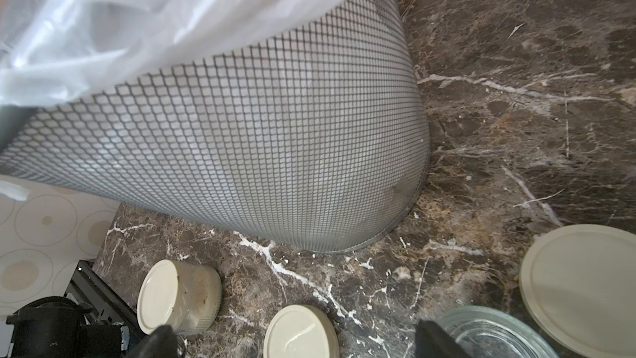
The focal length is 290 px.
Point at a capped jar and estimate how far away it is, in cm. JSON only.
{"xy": [179, 297], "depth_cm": 32.7}
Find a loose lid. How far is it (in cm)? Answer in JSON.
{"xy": [609, 293], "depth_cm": 18.0}
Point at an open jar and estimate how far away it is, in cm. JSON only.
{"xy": [508, 346], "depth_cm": 20.7}
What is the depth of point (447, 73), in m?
0.314
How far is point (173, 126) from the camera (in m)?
0.109
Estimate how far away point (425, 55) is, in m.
0.338
